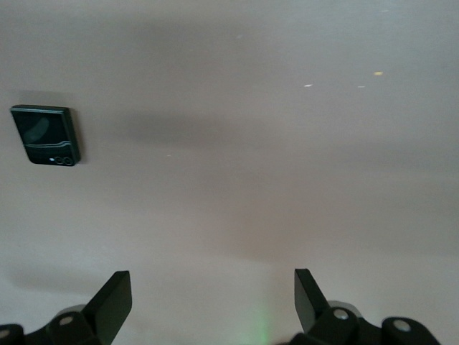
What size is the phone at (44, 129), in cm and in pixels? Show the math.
Actual span ≈ 8.5 cm
Edge pixels: (40, 106), (51, 165)
Span in pixels = sqrt((51 - 40)^2 + (165 - 106)^2) = 60 px
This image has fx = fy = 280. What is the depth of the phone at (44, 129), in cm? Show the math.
Distance = focal length * actual span / span in pixels = 280 * 8.5 / 60 = 39.7 cm
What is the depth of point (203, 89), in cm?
34.4
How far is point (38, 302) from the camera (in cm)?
59.3
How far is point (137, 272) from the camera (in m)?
0.520
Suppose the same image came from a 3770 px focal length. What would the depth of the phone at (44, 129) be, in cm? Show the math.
Distance = focal length * actual span / span in pixels = 3770 * 8.5 / 60 = 534.1 cm
